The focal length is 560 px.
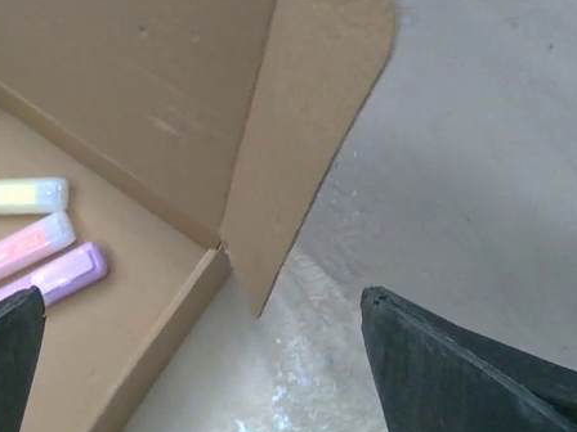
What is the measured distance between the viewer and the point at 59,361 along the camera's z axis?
0.332 metres

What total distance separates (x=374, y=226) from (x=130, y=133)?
0.150 m

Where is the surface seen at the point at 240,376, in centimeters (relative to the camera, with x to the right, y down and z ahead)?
(-2.8, 9.1, 32.0)

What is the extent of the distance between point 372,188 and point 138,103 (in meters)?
0.154

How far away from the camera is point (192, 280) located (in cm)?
27.9

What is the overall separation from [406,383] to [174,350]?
229mm

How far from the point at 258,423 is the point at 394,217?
13.8 cm

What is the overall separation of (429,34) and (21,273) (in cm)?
30.3

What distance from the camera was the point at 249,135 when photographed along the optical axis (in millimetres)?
215

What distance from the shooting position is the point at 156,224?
350mm

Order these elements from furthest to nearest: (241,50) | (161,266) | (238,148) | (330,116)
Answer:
(161,266) → (238,148) → (241,50) → (330,116)

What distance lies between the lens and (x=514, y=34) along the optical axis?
1.161 ft

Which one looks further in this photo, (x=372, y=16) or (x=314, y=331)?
(x=314, y=331)

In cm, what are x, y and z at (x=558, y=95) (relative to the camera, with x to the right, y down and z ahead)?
(15.1, -6.9, 33.6)

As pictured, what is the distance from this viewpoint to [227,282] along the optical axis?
339 millimetres

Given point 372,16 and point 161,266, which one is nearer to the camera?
point 372,16

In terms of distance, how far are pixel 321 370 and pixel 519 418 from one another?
239mm

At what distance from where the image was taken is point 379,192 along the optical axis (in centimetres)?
33.8

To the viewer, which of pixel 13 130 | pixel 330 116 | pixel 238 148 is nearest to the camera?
pixel 330 116

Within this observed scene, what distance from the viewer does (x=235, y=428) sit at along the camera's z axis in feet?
1.022

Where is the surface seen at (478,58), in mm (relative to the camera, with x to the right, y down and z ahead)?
(114, -96, 353)

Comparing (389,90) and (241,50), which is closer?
(241,50)

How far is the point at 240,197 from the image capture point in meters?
0.239
